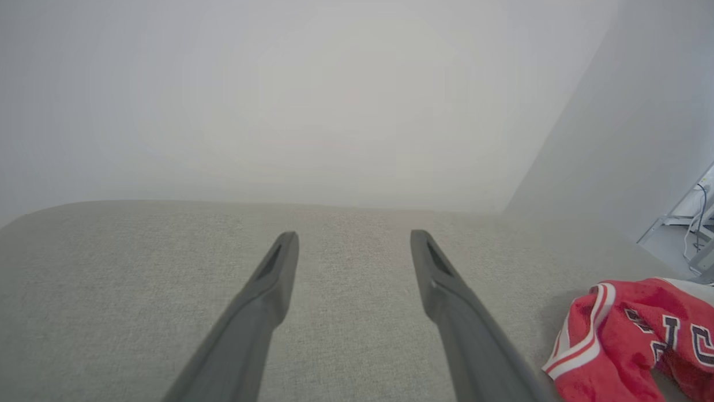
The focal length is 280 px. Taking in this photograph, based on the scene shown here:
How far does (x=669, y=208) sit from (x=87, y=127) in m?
1.837

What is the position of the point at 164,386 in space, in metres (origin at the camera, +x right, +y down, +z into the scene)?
(-0.136, 0.131, 0.197)

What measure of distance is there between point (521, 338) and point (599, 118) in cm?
76.9

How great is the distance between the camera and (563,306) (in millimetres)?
320

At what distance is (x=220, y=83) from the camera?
1.444 feet

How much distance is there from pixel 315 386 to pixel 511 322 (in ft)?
0.676

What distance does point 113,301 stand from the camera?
241 mm

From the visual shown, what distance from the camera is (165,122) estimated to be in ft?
1.483

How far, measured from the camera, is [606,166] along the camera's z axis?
0.863 metres

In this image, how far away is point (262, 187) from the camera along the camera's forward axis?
571 mm

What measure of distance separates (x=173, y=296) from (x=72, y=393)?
0.090 m

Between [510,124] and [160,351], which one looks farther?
[510,124]

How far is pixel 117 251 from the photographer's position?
28.6 centimetres

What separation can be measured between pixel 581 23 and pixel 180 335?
84.2cm

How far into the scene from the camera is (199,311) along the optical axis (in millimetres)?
246

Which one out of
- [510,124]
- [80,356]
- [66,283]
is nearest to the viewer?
[80,356]

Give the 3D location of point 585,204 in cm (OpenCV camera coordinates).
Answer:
(78.4, 1.2, 94.7)

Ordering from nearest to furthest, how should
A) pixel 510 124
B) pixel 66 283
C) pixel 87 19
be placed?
1. pixel 66 283
2. pixel 87 19
3. pixel 510 124

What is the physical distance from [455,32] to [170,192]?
0.604m

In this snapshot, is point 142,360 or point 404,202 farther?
point 404,202

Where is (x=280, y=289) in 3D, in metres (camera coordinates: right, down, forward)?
(-0.022, 0.025, 0.082)

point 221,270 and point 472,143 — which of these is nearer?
point 221,270

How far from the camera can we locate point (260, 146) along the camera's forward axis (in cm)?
52.1
